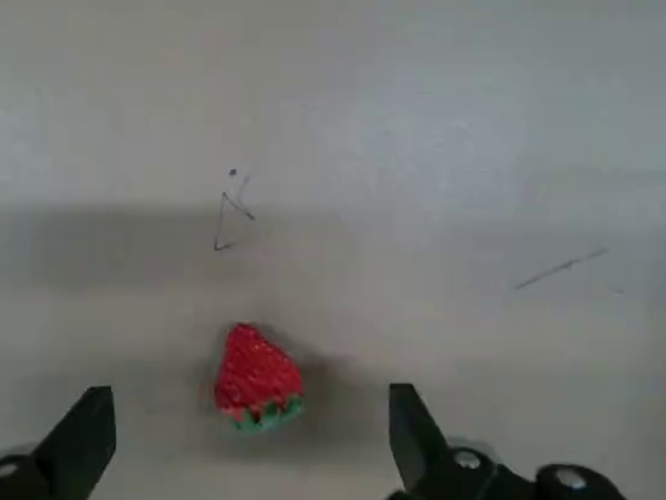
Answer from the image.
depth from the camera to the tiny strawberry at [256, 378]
About 6.4 in from the camera.
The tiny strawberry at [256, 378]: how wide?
Around 1.3 in, I'd say.
